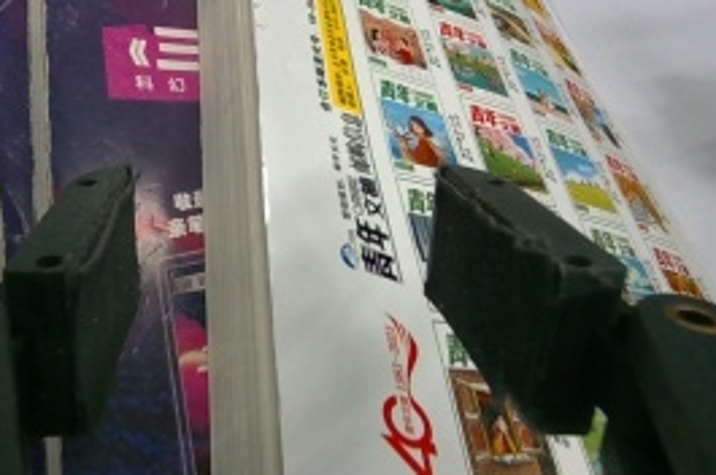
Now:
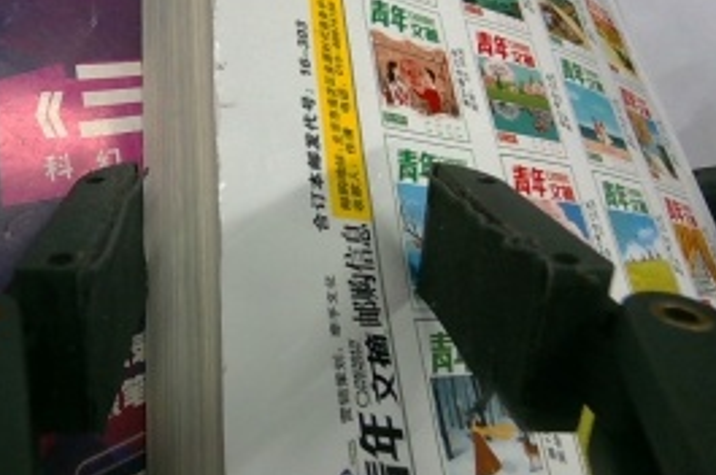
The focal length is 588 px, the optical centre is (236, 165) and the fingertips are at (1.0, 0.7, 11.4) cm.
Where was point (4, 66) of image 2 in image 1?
[109, 19]
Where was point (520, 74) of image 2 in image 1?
[474, 51]
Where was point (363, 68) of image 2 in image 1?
[353, 29]
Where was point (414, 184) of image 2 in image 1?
[393, 102]
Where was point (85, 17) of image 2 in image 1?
[159, 0]
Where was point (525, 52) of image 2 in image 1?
[478, 39]
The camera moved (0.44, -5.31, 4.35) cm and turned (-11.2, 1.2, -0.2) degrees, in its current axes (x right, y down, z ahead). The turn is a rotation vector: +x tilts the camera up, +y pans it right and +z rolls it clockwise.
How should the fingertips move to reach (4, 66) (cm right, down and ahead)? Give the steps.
Same point in image 1: (109, 19)
Lens distortion: small
Corrected for the turn = (109, 19) rotated by (11.2, -1.2, 0.2) degrees = (87, -113)
Parallax in y = -113 - 66 = -179 px
Pixels from centre = -113 - 165 = -278 px
Depth = (focal length × move down - pixels from centre × move ahead) / parallax = (588 × (-5.31) - (-278) × 4.35) / (-179) = (-3122.28 - (-1209.3)) / (-179) = -1912.98 / (-179) = 10.7 cm
Right of the camera = (x - centre x) × depth / focal length = (4 - 236) × 10.7 / 588 = -4.2 cm
Down from the camera = (y - centre y) × depth / focal length = (66 - 165) × 10.7 / 588 = -1.8 cm
Offset = (right, down, depth) - fingertips = (-4.2, -1.8, 10.7) - (1.0, 0.7, 11.4) = (-5.2, -2.5, -0.7) cm
Is that point where the fingertips would close? no
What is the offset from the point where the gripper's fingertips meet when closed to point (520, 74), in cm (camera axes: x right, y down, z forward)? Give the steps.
Same point in image 1: (474, 51)
Lens distortion: small
Corrected for the turn = (474, 51) rotated by (11.2, -1.2, 0.2) degrees = (474, -72)
Parallax in y = -72 - 74 = -146 px
Pixels from centre = -72 - 165 = -237 px
Depth = (focal length × move down - pixels from centre × move ahead) / parallax = (588 × (-5.31) - (-237) × 4.35) / (-146) = (-3122.28 - (-1030.95)) / (-146) = -2091.33 / (-146) = 14.3 cm
Right of the camera = (x - centre x) × depth / focal length = (520 - 236) × 14.3 / 588 = 6.9 cm
Down from the camera = (y - centre y) × depth / focal length = (74 - 165) × 14.3 / 588 = -2.2 cm
Offset = (right, down, depth) - fingertips = (6.9, -2.2, 14.3) - (1.0, 0.7, 11.4) = (5.9, -2.9, 2.9) cm
Is that point where the fingertips would close? no
